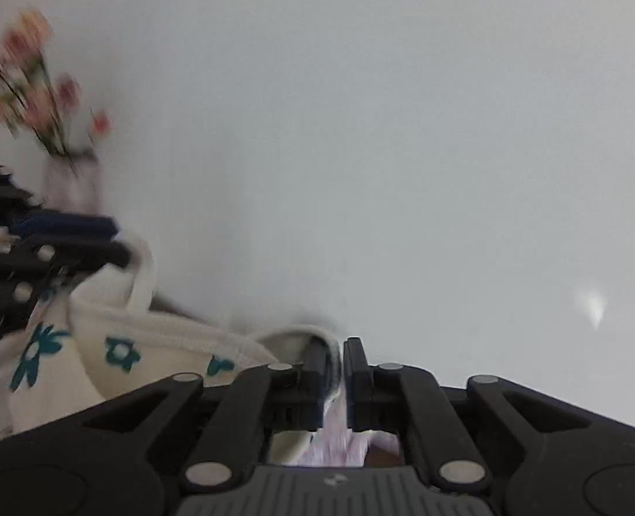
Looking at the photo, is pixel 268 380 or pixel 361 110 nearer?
pixel 268 380

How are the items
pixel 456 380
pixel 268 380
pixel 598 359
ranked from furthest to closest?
1. pixel 456 380
2. pixel 598 359
3. pixel 268 380

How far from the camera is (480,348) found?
65.7cm

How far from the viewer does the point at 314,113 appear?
68.8 cm

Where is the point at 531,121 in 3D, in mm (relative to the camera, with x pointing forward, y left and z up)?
(543, -304, 195)

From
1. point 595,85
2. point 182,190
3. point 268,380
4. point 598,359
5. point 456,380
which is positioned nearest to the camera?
point 268,380

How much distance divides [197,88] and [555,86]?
638 mm

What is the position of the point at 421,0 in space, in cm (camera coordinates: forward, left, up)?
(56.8, -15.6, 39.6)

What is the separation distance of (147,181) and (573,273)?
2.736 ft

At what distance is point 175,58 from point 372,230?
0.53 m

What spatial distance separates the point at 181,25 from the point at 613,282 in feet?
3.00

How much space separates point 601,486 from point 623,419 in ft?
2.44

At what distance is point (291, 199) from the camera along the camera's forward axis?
74.4cm

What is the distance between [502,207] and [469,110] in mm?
150

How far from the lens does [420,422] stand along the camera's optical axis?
7.1cm

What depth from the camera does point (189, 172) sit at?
82.7cm

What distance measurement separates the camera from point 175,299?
913 mm

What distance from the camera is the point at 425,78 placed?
0.60 meters

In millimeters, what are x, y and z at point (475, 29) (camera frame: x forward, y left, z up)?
(546, -231, 337)

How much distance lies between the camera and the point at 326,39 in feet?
2.12

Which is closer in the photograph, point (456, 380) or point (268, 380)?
point (268, 380)

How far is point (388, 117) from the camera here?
636 mm

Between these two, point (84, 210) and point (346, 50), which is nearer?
point (346, 50)
